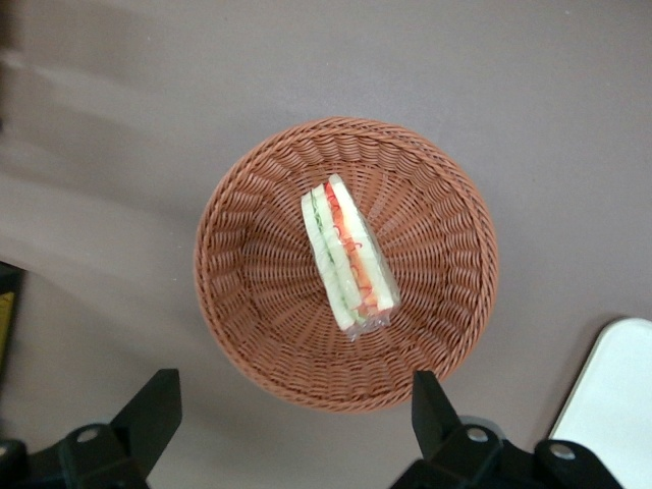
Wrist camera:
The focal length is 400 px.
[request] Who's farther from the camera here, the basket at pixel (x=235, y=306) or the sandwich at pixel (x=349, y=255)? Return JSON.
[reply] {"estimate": "basket"}
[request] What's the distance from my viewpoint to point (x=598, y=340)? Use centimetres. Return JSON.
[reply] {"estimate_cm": 42.8}
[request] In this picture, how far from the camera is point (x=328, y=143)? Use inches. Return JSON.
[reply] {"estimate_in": 14.6}
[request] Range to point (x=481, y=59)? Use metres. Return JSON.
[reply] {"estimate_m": 0.389}
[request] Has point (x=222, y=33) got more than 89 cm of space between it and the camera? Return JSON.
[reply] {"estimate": false}
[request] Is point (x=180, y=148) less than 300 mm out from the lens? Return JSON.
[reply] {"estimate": false}
